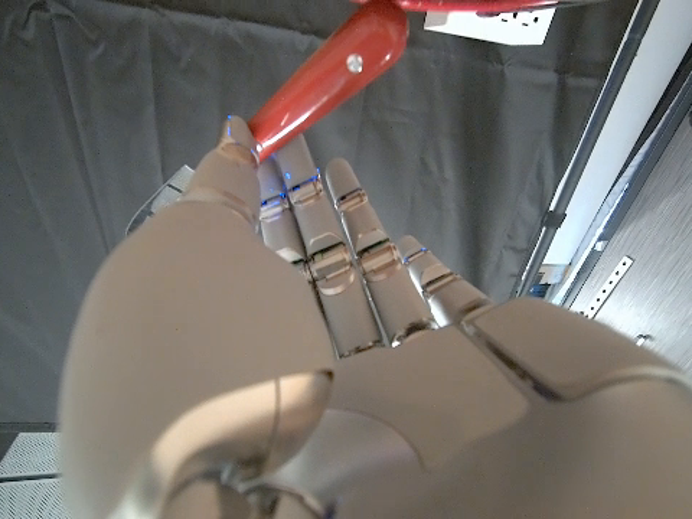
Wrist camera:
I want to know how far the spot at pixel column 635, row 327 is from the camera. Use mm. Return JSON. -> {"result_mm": 1430}
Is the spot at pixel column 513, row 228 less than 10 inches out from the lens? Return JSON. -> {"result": false}
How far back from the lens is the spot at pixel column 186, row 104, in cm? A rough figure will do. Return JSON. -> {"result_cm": 43}
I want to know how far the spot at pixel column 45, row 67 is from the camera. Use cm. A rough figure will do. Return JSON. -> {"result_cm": 38}
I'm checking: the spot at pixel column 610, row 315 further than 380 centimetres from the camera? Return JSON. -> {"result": false}
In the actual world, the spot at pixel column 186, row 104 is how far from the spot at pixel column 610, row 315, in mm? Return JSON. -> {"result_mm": 1819}
